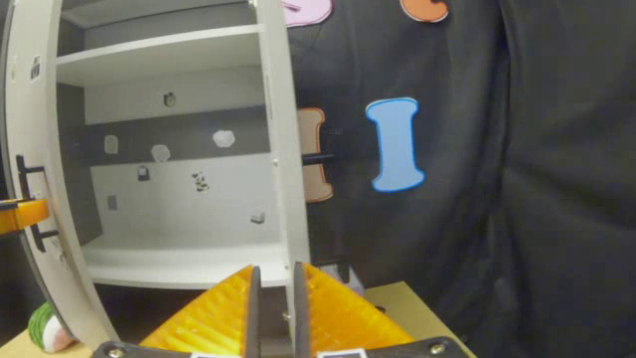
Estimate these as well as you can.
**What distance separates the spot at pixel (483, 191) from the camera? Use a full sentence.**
The range from the camera to the spot at pixel (483, 191) is 84.5 cm.

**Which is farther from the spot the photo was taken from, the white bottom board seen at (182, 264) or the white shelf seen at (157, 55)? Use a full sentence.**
Between the white bottom board seen at (182, 264) and the white shelf seen at (157, 55), the object deeper in the scene is the white bottom board.

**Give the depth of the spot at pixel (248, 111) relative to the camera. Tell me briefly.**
The spot at pixel (248, 111) sits 70.1 cm from the camera.

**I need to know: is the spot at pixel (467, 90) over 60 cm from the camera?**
Yes

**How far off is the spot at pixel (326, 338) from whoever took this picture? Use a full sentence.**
The spot at pixel (326, 338) appears at a camera distance of 9.1 cm.

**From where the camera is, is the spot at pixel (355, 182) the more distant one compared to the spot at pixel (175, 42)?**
Yes

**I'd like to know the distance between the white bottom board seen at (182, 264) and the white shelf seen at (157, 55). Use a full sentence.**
The white bottom board seen at (182, 264) and the white shelf seen at (157, 55) sit about 44.3 cm from each other.

